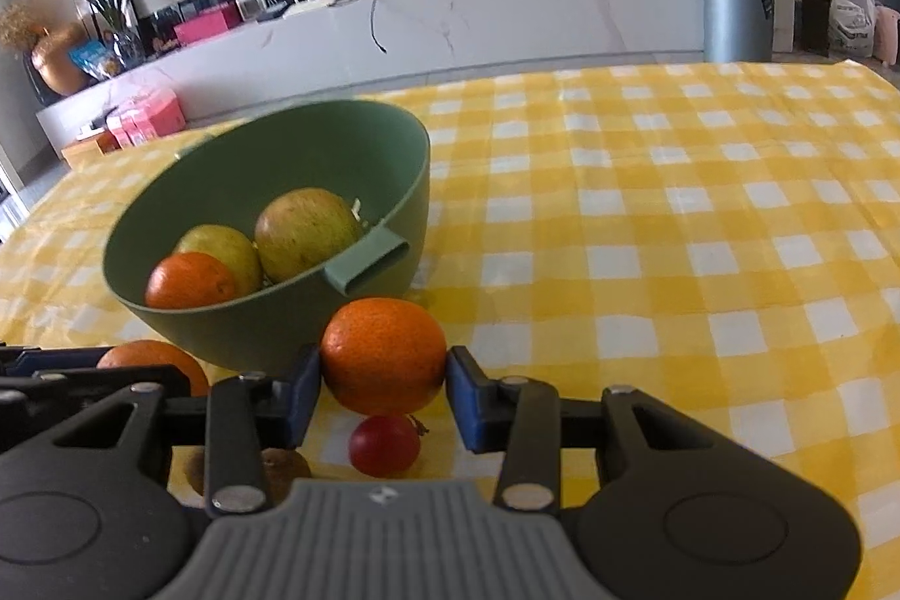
### Which side of the pear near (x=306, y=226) would you tap to send it away from the middle of the picture, left or right?
right

### After a quarter turn clockwise of the image, which of the mandarin near (x=383, y=350) or the pear lies closer to the right edge?
the pear

### Which half of the photo should I crop off to keep the pear, right or left?
right

